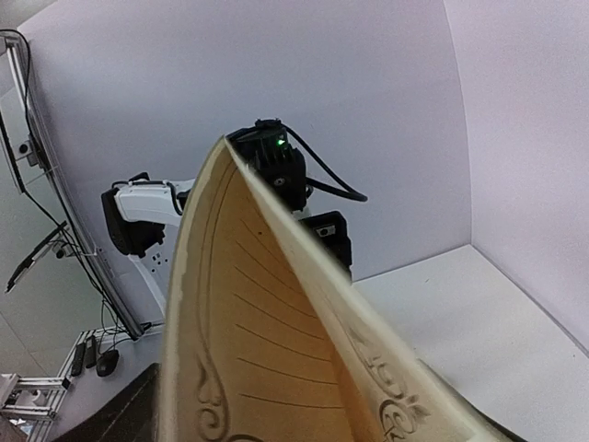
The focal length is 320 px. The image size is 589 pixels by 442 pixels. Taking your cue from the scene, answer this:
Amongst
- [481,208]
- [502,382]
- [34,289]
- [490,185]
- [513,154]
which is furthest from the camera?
[34,289]

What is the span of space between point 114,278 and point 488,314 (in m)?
0.98

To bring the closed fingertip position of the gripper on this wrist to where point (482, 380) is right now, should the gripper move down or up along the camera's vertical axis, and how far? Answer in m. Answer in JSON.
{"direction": "down", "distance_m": 0.246}

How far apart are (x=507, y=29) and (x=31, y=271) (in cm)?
190.3

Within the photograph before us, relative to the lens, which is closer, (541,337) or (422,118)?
(541,337)

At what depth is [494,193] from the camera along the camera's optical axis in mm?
687

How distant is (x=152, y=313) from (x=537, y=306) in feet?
3.43

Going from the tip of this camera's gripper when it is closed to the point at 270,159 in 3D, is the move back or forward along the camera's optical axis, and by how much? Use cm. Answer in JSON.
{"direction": "forward", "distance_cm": 10.2}

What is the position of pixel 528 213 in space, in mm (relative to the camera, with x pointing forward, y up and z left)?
(569, 19, -540)

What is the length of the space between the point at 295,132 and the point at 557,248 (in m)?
0.64

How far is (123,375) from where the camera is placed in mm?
709

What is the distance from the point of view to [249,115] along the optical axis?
0.68 m

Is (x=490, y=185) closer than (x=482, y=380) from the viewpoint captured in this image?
No

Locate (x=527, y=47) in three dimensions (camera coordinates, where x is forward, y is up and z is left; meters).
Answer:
(0.415, 0.329, -0.453)

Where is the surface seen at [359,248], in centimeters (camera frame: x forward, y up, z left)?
(82.9, -7.1, -19.0)

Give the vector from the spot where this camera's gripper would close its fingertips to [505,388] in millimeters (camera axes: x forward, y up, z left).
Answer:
(336, -253, -400)

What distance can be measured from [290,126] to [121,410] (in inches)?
27.02

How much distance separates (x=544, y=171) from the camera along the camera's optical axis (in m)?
0.49

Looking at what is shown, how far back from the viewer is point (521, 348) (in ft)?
1.59

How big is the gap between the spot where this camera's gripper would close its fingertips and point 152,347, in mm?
858

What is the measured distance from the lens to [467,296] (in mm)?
671

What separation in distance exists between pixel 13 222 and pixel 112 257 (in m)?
0.81

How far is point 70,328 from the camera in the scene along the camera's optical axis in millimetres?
1275

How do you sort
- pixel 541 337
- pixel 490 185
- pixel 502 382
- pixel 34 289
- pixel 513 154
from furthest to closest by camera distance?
1. pixel 34 289
2. pixel 490 185
3. pixel 513 154
4. pixel 541 337
5. pixel 502 382

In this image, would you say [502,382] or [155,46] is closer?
[502,382]

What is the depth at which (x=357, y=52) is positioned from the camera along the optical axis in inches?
25.17

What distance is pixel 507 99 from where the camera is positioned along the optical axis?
1.752 feet
